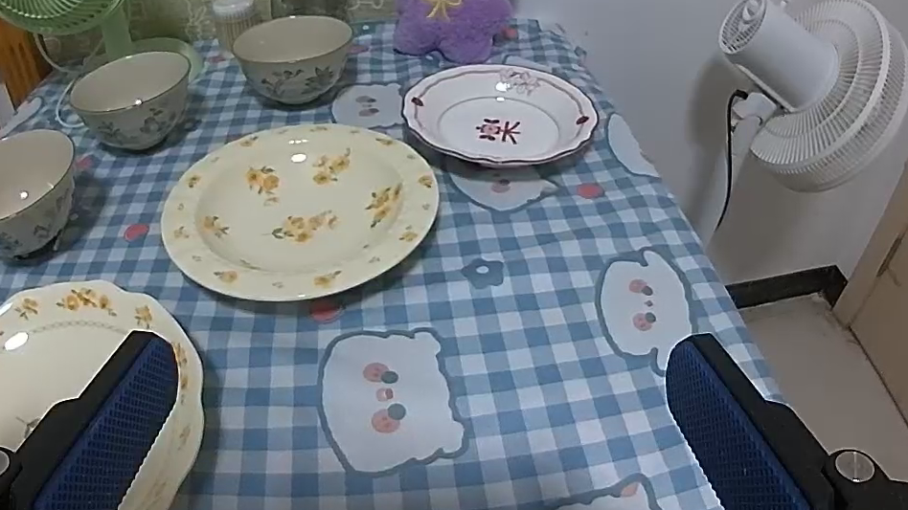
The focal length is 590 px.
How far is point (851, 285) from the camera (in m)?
1.149
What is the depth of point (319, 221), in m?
0.448
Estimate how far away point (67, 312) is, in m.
0.341
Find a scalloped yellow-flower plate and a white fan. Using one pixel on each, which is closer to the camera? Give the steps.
Scalloped yellow-flower plate: at (289, 214), depth ≈ 45.3 cm
White fan: at (827, 68), depth ≈ 63.5 cm
Comparison: 45.3 < 63.5
Closer: scalloped yellow-flower plate
